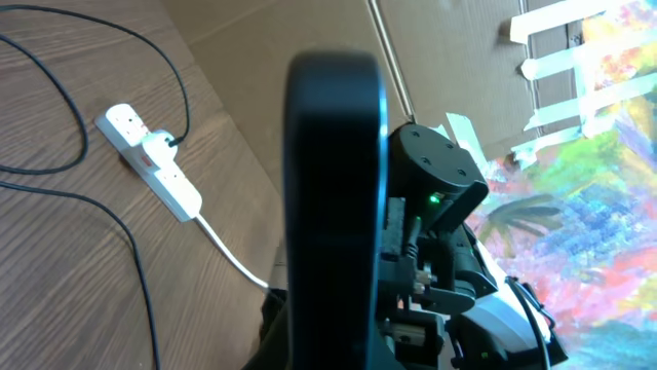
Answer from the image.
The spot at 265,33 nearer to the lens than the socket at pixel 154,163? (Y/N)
N
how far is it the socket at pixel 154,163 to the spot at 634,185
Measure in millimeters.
1227mm
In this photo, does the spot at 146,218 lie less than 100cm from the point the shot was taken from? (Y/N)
Y
